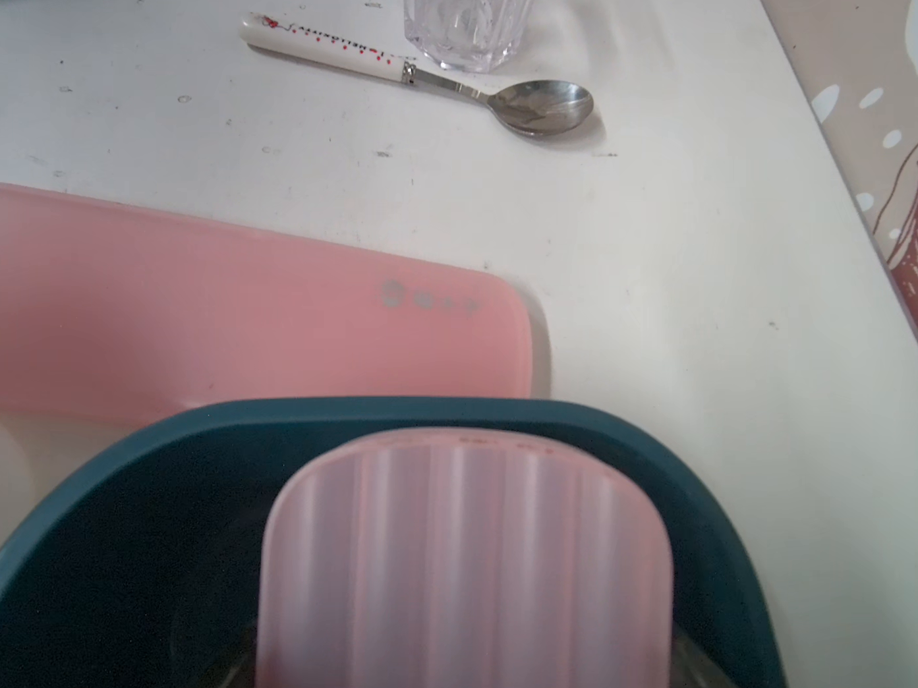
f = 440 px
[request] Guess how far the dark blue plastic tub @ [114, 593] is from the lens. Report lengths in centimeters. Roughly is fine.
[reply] 11 cm.
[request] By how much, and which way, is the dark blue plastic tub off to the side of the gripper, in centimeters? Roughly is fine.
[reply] 8 cm left.
